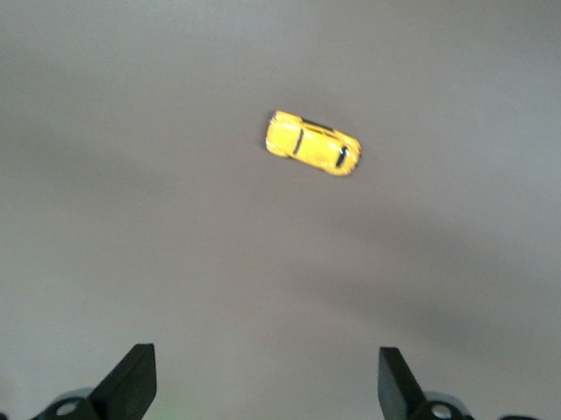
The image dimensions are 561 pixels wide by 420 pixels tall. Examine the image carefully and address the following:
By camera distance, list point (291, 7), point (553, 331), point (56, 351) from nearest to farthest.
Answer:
point (291, 7), point (553, 331), point (56, 351)

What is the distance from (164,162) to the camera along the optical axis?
46.9 cm

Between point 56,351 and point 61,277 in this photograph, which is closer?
point 61,277

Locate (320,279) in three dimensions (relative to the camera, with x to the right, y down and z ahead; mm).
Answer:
(53, 90, 493)

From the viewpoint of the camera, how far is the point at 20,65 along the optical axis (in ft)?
1.484

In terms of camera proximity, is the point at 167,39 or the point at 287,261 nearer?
the point at 167,39

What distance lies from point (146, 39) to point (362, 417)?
22.76 inches

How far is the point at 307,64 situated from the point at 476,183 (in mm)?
241

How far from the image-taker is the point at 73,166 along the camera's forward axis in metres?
0.482

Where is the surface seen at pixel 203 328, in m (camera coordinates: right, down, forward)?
(-0.107, 0.165, 0.531)

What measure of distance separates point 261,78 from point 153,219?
222 mm

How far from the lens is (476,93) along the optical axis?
0.412 meters

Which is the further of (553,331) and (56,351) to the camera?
(56,351)

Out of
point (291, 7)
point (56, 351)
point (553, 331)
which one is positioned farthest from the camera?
point (56, 351)

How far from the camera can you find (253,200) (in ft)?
1.550

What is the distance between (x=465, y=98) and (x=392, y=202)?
0.462 feet

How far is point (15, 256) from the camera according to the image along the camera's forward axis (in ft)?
1.728

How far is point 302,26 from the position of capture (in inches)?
16.20

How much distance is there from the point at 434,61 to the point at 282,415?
522 mm

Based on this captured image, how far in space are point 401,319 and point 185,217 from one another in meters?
0.313

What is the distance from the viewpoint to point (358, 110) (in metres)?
0.431

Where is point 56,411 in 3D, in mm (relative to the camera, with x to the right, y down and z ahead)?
(-62, 56, 105)

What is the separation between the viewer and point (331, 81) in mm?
425
